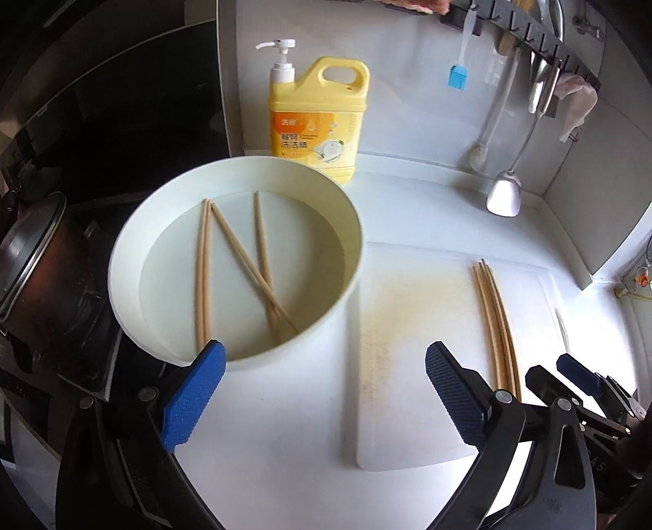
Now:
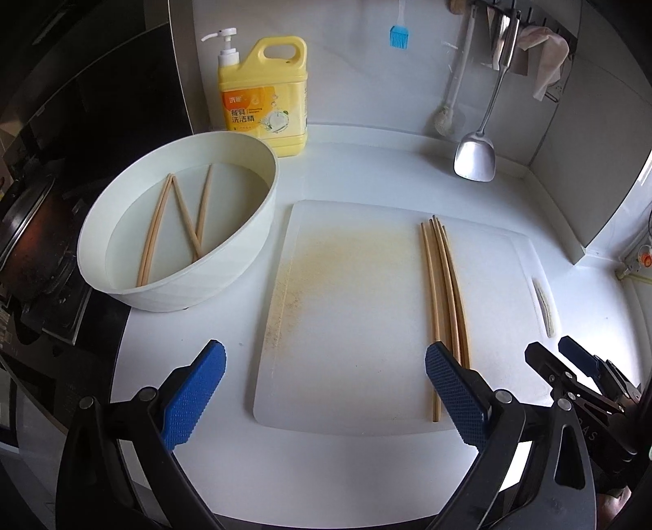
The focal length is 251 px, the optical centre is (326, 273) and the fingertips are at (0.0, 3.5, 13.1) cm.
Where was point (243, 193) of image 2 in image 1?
[306, 231]
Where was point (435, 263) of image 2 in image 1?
[489, 304]
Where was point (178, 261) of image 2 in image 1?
[247, 310]
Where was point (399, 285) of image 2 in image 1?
[465, 328]
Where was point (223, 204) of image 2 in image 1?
[286, 242]
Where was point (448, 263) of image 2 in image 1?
[499, 305]
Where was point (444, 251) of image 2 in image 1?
[495, 293]
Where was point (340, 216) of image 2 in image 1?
[405, 261]
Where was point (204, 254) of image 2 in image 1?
[279, 303]
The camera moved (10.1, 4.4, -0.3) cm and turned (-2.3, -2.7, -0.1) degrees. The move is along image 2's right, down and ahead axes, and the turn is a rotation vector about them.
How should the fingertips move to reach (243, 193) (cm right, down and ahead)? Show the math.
In image 1: (306, 231)
Lens distortion: too large to triangulate
Depth: about 31.5 cm
Right of the camera: about -11.2 cm
Down from the camera: about -10.8 cm
Offset = (right, down, depth) - fingertips = (-11.2, -10.8, 31.5) - (0.0, 3.5, 13.1) = (-11.2, -14.3, 18.4) cm
Is that point where the fingertips would close? no
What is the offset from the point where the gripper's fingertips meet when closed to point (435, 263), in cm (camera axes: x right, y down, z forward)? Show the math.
In image 1: (489, 304)
Lens distortion: too large to triangulate
Depth: about 27.5 cm
Right of the camera: about 12.8 cm
Down from the camera: about -1.2 cm
Offset = (right, down, depth) - fingertips = (12.8, -1.2, 27.5) - (0.0, 3.5, 13.1) = (12.8, -4.7, 14.4) cm
Is that point where the fingertips would close? no
